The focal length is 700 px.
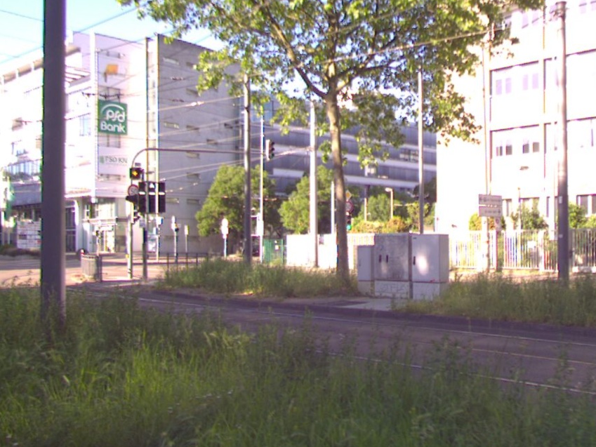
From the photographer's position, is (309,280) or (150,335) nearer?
(150,335)

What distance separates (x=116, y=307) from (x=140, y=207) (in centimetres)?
1860

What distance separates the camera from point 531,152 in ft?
167

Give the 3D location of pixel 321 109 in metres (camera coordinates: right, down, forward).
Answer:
(0.79, -3.53, 22.45)

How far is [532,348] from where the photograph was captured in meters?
9.53

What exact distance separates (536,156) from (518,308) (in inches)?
1603

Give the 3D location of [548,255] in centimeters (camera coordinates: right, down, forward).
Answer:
(1141, 138, 3077)

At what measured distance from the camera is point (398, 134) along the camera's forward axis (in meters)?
23.3

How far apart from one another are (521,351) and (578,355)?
761mm

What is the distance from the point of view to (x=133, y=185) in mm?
29729

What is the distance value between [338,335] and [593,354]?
4.21m

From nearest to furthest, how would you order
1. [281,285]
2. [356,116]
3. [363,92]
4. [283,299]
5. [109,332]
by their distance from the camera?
[109,332], [283,299], [281,285], [363,92], [356,116]

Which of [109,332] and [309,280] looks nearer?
[109,332]

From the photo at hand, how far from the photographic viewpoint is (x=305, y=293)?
59.2 ft

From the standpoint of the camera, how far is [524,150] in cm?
5644

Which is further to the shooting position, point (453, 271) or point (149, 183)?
point (149, 183)

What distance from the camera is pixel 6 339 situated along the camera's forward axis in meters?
6.90

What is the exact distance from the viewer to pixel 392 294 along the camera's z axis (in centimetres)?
1644

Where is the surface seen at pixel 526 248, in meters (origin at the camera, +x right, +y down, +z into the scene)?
(11.12, 1.16, 32.91)

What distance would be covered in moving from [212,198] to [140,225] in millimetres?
55349

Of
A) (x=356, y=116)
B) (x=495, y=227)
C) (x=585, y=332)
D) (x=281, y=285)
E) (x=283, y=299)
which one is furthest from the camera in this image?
(x=495, y=227)

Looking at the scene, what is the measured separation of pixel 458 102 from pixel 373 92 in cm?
267

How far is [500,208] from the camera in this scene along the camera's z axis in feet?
108
